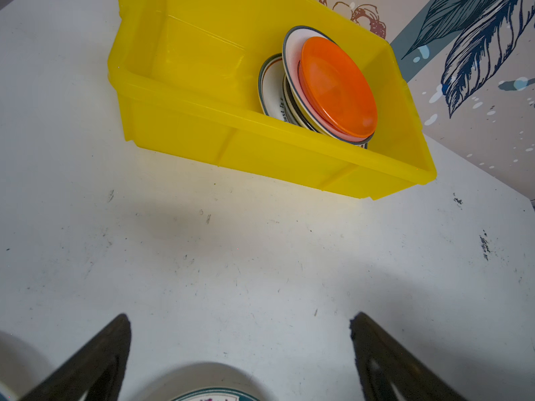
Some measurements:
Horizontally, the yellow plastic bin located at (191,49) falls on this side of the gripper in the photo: left
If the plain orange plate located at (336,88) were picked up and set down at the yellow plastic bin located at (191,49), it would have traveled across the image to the left.
